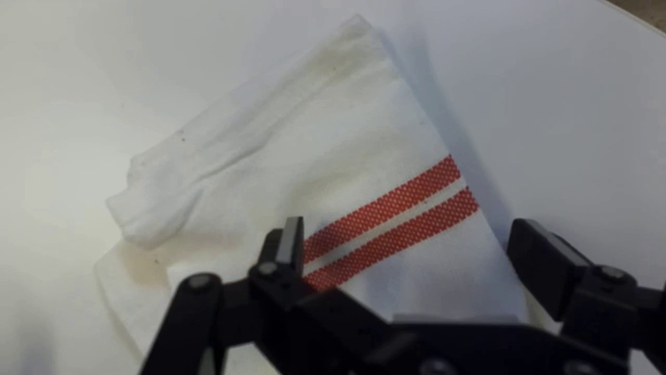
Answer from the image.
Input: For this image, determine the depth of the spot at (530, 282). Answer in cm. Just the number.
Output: 14.5
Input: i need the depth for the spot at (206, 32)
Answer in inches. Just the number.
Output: 7.8
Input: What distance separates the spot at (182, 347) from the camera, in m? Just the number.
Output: 0.084
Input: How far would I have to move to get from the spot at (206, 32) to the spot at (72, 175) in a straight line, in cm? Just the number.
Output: 11.3
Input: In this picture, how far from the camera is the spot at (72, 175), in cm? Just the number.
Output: 21.9
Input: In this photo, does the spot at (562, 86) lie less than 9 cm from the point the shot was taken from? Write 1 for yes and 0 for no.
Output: 0
